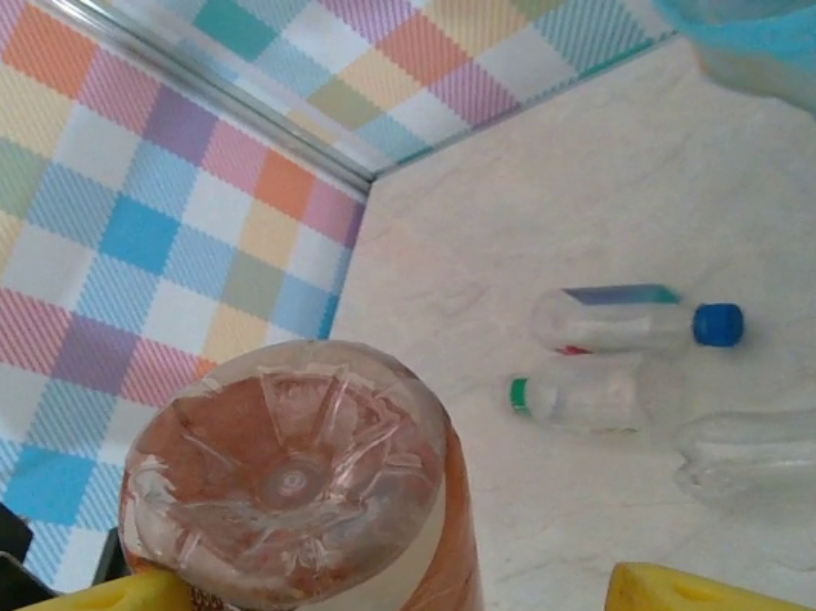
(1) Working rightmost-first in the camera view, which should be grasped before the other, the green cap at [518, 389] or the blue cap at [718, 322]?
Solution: the blue cap
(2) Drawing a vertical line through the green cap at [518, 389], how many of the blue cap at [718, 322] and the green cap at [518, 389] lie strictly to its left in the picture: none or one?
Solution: none
